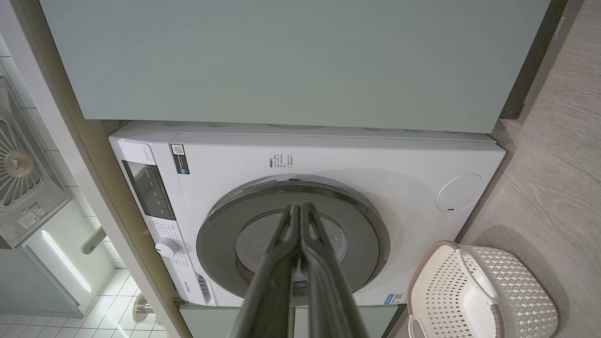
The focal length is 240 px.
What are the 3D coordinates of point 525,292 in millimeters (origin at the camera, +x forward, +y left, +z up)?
(395, -396, -216)

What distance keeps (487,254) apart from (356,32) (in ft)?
1.601

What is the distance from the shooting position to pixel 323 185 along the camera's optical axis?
484 mm

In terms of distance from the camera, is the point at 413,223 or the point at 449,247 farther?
the point at 413,223

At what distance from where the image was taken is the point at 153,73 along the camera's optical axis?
0.389 m

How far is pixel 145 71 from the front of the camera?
38.6 cm

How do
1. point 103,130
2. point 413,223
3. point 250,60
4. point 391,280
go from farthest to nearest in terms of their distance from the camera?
point 391,280
point 413,223
point 103,130
point 250,60

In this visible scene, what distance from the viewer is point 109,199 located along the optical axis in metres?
0.505

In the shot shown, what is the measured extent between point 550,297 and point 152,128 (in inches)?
32.73

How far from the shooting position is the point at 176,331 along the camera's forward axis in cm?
79.0

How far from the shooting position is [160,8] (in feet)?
1.123

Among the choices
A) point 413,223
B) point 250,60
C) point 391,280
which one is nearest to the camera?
point 250,60

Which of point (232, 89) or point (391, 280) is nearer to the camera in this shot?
point (232, 89)

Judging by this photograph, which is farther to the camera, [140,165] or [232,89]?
[140,165]

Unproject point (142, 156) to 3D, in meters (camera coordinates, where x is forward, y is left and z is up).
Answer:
(0.480, 0.326, 0.026)

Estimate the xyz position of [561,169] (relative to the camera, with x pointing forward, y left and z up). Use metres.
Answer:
(0.410, -0.473, 0.000)

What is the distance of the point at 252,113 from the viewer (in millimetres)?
424

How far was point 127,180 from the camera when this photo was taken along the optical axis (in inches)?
20.54

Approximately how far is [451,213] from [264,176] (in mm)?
467

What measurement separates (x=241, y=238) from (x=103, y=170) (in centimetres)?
33.3

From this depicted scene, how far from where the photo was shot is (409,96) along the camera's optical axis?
0.425 m

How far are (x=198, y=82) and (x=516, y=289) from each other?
0.656 metres

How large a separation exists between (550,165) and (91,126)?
88.5 centimetres
